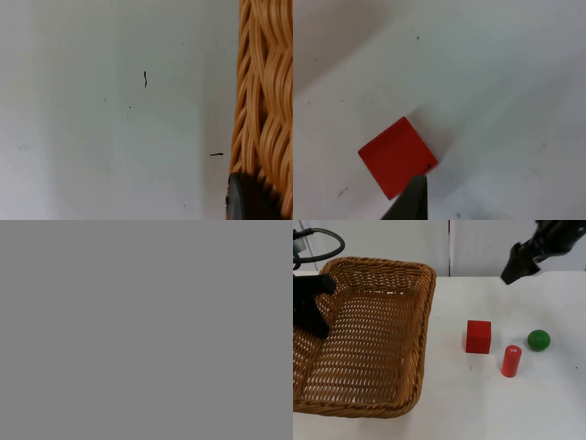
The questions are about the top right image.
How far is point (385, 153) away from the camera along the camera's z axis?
0.232 metres

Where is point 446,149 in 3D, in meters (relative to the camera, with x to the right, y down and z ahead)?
(0.008, 0.033, 0.285)

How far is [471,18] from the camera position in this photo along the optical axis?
32.0 centimetres

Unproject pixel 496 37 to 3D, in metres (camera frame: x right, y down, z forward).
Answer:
(0.065, -0.090, 0.314)

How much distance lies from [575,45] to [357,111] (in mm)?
250

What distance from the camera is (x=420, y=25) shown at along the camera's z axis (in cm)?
31.7

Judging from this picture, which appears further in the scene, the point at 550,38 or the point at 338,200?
the point at 550,38

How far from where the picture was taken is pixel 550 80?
0.303 meters

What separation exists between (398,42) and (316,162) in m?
0.153

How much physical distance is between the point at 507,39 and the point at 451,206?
19.0 centimetres

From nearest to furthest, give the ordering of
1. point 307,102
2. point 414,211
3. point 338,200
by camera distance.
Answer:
point 414,211
point 338,200
point 307,102

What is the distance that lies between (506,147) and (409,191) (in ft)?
0.667

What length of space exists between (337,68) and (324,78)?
0.058ft

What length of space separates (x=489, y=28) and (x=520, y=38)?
0.120ft

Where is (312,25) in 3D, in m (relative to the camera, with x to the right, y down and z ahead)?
(-0.141, -0.103, 0.316)

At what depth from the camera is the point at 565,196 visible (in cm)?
27.5

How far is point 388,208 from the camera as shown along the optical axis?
0.271 meters

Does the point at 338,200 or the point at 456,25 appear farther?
the point at 456,25

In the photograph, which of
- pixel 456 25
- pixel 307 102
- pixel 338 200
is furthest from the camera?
pixel 456 25

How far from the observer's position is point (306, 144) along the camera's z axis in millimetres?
285

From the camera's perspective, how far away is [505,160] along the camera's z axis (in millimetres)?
283

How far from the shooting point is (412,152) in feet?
0.763

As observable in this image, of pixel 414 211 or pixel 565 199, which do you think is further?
pixel 565 199
